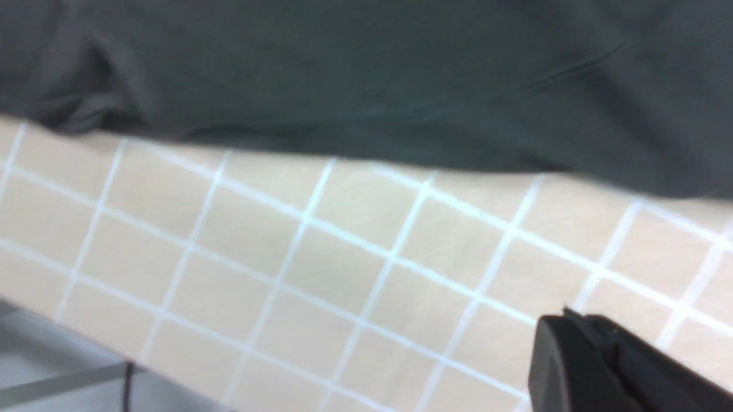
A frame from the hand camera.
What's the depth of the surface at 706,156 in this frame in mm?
Around 257 mm
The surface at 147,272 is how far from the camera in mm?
Around 281 mm
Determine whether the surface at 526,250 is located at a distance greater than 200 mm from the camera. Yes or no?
Yes
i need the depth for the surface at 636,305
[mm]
Around 273 mm
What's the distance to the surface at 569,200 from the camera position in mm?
Around 266 mm
